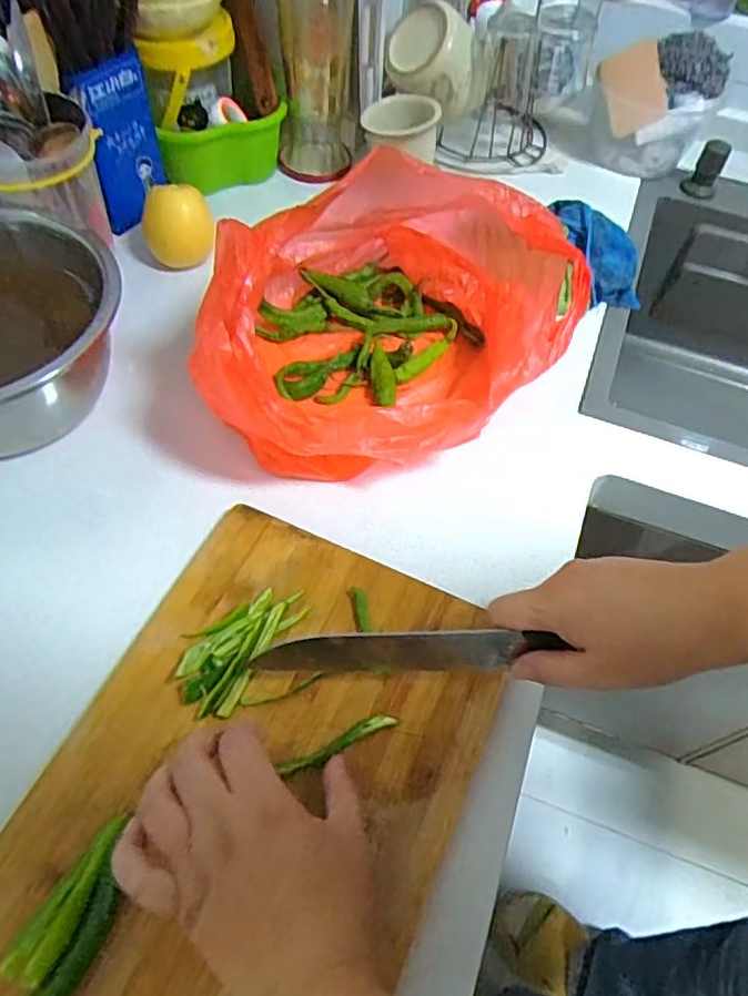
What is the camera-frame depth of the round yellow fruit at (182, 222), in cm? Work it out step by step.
Edge pixels: (178, 184), (178, 271)
True size across the view: about 8.2 cm
Size in the image = 271 - 184 = 87 px
Focal length: about 650 px
Distance = focal length * true size / size in the image = 650 * 8.2 / 87 = 61.3 cm
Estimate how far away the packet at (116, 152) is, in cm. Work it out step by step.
Edge pixels: (91, 68), (139, 223)
True size across the view: about 14.9 cm
Size in the image = sqrt((139 - 91)^2 + (223 - 68)^2) = 162 px
Distance = focal length * true size / size in the image = 650 * 14.9 / 162 = 59.8 cm
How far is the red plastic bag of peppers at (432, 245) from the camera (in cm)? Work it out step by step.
Edge pixels: (196, 313), (585, 313)
True size across the view: about 30.8 cm
Size in the image = 585 - 196 = 389 px
Distance = focal length * true size / size in the image = 650 * 30.8 / 389 = 51.5 cm
